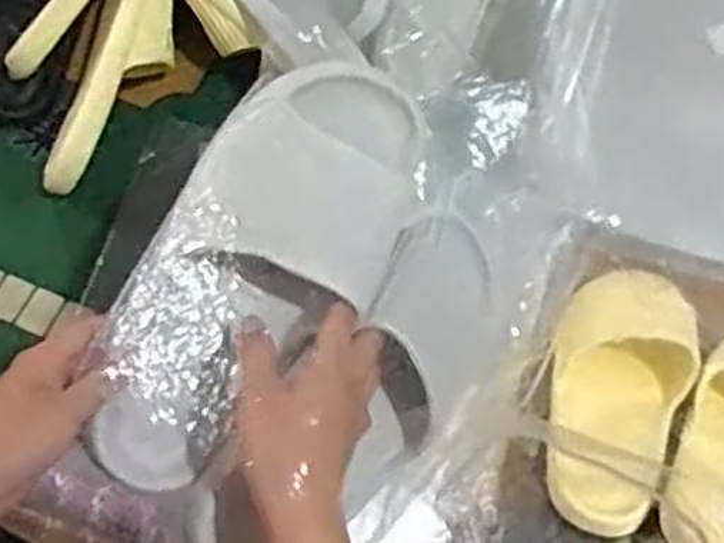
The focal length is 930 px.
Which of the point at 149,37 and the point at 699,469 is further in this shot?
the point at 149,37

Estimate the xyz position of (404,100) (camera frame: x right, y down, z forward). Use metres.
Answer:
(0.027, -0.106, 0.583)

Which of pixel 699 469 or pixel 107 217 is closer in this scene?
pixel 699 469

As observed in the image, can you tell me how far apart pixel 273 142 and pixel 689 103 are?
46.5 centimetres

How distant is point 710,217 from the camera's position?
812mm

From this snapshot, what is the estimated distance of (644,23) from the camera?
2.885 ft

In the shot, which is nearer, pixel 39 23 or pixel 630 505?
pixel 630 505

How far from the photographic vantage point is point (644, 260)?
0.80 m

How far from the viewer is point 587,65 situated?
85.6 centimetres

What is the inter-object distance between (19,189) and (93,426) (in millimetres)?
369

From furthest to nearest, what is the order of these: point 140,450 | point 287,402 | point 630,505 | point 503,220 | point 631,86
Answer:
point 631,86 → point 503,220 → point 630,505 → point 140,450 → point 287,402

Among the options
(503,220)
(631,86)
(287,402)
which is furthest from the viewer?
(631,86)

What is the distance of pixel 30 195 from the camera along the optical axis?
0.81 m

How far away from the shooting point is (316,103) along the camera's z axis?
0.56m

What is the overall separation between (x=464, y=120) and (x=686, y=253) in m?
0.22

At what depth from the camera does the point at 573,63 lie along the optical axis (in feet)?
2.80

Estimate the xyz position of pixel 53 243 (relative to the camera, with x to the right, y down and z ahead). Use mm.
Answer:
(-268, -24, 797)

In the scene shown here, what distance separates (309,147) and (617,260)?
34.9 cm

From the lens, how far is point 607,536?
2.176ft

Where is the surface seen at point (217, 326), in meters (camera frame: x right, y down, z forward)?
(-0.079, 0.030, 0.505)

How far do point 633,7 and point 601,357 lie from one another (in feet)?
1.19

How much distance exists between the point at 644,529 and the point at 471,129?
341 millimetres

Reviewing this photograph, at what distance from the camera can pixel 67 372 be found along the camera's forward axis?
502 millimetres
